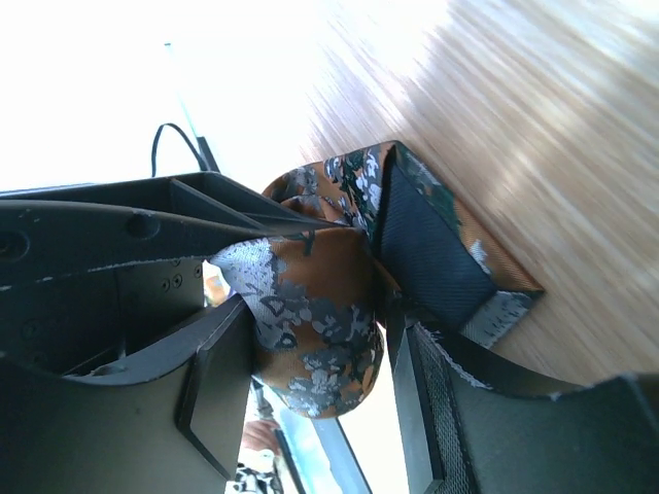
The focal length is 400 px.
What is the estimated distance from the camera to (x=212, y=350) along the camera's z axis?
0.087 m

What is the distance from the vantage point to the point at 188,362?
7.8cm

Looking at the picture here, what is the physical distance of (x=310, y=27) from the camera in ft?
0.509

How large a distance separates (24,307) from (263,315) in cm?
6.5

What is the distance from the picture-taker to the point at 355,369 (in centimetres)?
12.9

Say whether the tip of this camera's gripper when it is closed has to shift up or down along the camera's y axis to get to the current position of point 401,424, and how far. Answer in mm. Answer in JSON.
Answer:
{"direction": "down", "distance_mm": 36}

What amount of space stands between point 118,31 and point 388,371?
2.079 feet

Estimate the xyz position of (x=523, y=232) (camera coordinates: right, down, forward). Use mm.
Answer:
(43, -3, 91)

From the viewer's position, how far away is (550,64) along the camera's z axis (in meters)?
0.072

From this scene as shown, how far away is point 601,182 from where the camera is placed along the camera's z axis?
7.1 cm

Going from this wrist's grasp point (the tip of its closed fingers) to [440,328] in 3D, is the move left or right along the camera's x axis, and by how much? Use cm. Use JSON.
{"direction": "right", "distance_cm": 3.0}

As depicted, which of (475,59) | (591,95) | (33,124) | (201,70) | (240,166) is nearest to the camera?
(591,95)

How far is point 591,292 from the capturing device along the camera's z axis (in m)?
0.080

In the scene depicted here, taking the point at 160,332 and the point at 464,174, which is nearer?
the point at 464,174

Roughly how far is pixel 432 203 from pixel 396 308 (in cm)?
3.5

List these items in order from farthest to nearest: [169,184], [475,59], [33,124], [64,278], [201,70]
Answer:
[33,124] > [201,70] > [169,184] > [64,278] > [475,59]

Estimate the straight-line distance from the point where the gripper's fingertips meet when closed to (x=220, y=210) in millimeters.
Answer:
51

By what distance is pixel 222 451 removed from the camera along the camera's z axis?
92 mm

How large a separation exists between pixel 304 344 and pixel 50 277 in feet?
0.238

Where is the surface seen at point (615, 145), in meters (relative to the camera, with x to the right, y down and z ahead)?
(0.047, -0.017, 0.067)

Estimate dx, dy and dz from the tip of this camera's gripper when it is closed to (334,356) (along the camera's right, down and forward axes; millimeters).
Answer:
(4, 16, -25)

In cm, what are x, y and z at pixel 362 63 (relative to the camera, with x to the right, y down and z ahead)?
(1.0, -5.9, 13.0)

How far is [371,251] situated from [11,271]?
103mm

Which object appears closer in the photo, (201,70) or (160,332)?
(160,332)

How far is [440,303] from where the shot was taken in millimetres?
119

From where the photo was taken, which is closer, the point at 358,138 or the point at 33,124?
the point at 358,138
